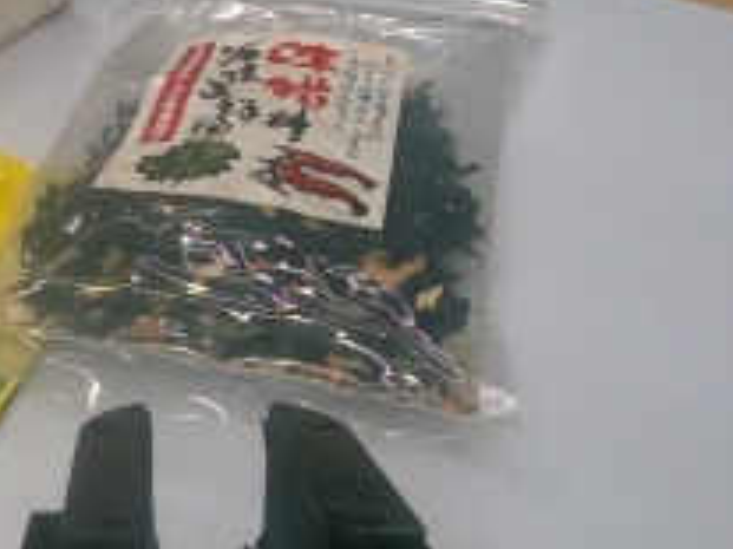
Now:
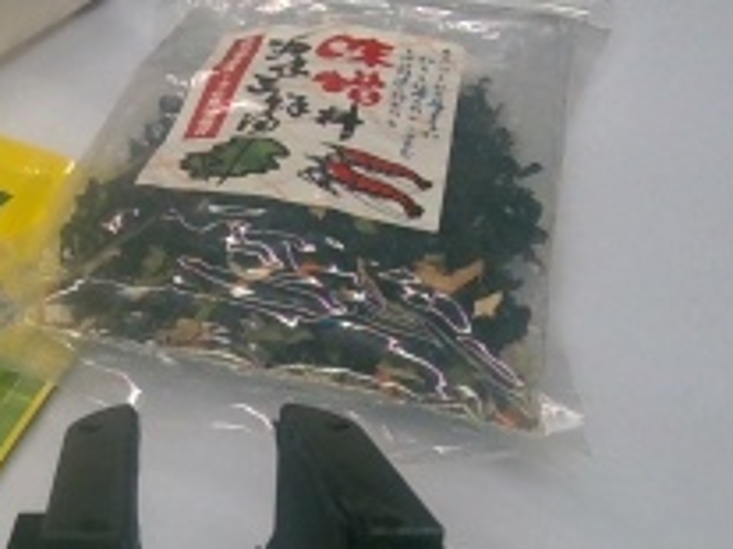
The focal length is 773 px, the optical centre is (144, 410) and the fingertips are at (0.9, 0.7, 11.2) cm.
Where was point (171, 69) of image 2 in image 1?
[128, 75]
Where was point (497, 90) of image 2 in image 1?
[439, 94]
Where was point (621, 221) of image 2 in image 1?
[554, 217]
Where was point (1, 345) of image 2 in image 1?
out of view
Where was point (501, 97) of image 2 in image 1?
[442, 100]
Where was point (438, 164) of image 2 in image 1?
[382, 164]
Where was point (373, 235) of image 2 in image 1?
[322, 233]
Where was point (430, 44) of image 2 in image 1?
[375, 50]
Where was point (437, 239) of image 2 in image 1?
[381, 235]
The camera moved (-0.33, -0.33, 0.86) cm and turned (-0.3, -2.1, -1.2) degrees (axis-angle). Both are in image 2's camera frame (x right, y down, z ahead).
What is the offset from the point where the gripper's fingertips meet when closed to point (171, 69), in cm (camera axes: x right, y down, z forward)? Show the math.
Same point in image 1: (128, 75)
Lens distortion: small
Corrected for the turn = (128, 75) rotated by (0.3, 2.1, 1.2) degrees = (163, 70)
Disparity in x = 163 - 171 = -8 px, too small to triangulate
Depth ≈ 32.0 cm
Right of the camera = (x - centre x) × depth / focal length = (171 - 144) × 32.0 / 773 = 1.1 cm
Down from the camera = (y - centre y) × depth / focal length = (69 - 410) × 32.0 / 773 = -14.1 cm
From the fingertips = (right, down, depth) - fingertips = (1.1, -14.1, 32.0) - (0.9, 0.7, 11.2) = (0.2, -14.8, 20.8) cm
Between the fingers? no
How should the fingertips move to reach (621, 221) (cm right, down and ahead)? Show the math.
Same point in image 1: (554, 217)
Lens distortion: small
Corrected for the turn = (554, 217) rotated by (0.3, 2.1, 1.2) degrees = (596, 218)
Disparity in x = 596 - 621 = -25 px
Pixels from centre = 596 - 144 = 452 px
Depth = (focal length × move right - pixels from centre × move ahead) / disparity = (773 × (-0.33) - 452 × 0.86) / (-25) = (-255.09 - 388.72) / (-25) = -643.81 / (-25) = 25.8 cm
Right of the camera ≈ 16.1 cm
Down from the camera ≈ -6.4 cm
From the fingertips = (right, down, depth) - fingertips = (16.1, -6.4, 25.8) - (0.9, 0.7, 11.2) = (15.2, -7.1, 14.6) cm
Between the fingers? no
